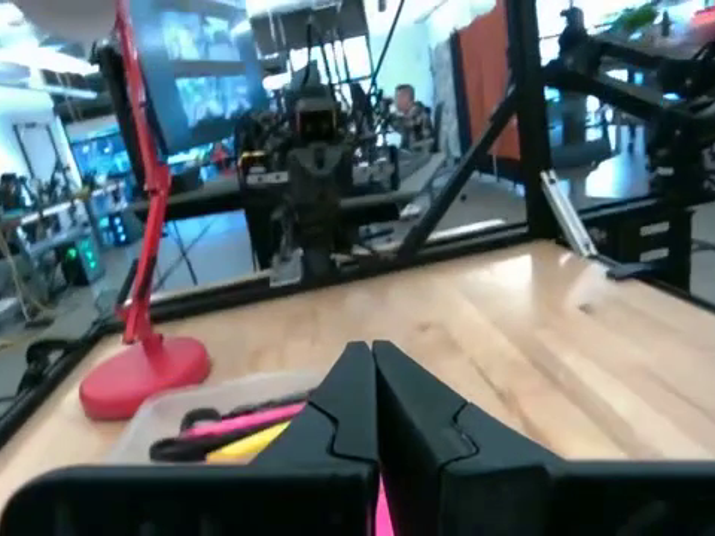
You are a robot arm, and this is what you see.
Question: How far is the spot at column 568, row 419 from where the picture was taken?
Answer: 388 mm

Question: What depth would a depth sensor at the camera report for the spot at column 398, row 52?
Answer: 4290 mm

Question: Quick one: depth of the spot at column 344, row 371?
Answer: 88 mm

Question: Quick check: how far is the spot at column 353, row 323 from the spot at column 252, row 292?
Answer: 227 mm

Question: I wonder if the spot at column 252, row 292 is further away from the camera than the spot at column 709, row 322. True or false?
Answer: true

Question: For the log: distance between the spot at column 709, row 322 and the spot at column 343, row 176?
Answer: 393 mm

